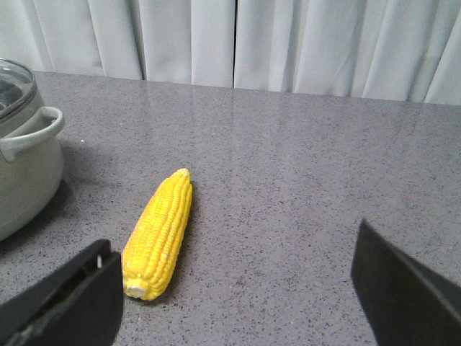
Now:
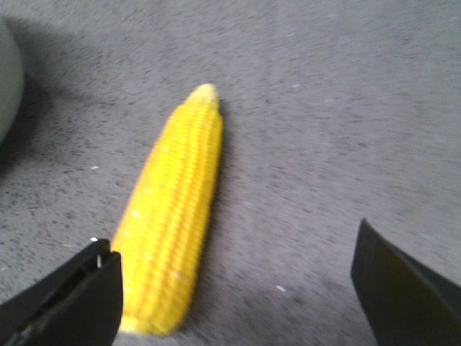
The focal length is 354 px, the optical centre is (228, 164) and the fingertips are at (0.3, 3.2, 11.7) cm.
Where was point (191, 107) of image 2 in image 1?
[174, 177]
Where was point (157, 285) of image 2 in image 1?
[154, 258]
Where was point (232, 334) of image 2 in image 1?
[198, 303]
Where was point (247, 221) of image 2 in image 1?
[208, 244]
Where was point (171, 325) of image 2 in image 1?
[160, 286]
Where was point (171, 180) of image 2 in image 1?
[162, 210]
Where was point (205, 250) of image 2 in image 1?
[180, 259]
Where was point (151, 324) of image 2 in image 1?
[149, 283]
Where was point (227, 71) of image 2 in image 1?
[196, 165]
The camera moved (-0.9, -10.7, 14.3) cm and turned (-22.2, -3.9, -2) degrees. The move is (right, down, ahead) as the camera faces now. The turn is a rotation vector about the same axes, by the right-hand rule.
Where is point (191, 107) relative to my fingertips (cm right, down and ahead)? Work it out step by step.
In image 1: (174, 177)
Lens distortion: small
With the camera's turn undone = (174, 177) rotated by (22.2, 3.9, 2) degrees = (198, 33)
Parallax in y = 33 - 107 = -74 px
Pixels from centre = 33 - 164 = -131 px
Depth = (focal length * move down - pixels from centre * move ahead) / parallax = (354 * (-10.7) - (-131) * 14.3) / (-74) = (-3787.8 - (-1873.3)) / (-74) = -1914.5 / (-74) = 25.9 cm
Right of the camera = (x - centre x) * depth / focal length = (191 - 228) * 25.9 / 354 = -2.7 cm
Down from the camera = (y - centre y) * depth / focal length = (107 - 164) * 25.9 / 354 = -4.2 cm
From the fingertips = (right, down, depth) - fingertips = (-2.7, -4.2, 25.9) - (0.3, 3.2, 11.7) = (-3.0, -7.4, 14.2) cm
Between the fingers? no
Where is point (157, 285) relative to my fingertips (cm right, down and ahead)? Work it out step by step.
In image 1: (154, 258)
Lens distortion: small
With the camera's turn undone = (154, 258) rotated by (22.2, 3.9, 2) degrees = (180, 116)
Parallax in y = 116 - 285 = -169 px
Pixels from centre = 116 - 164 = -48 px
Depth = (focal length * move down - pixels from centre * move ahead) / parallax = (354 * (-10.7) - (-48) * 14.3) / (-169) = (-3787.8 - (-686.4)) / (-169) = -3101.4 / (-169) = 18.4 cm
Right of the camera = (x - centre x) * depth / focal length = (157 - 228) * 18.4 / 354 = -3.7 cm
Down from the camera = (y - centre y) * depth / focal length = (285 - 164) * 18.4 / 354 = 6.3 cm
From the fingertips = (right, down, depth) - fingertips = (-3.7, 6.3, 18.4) - (0.3, 3.2, 11.7) = (-4.0, 3.1, 6.7) cm
Between the fingers? no
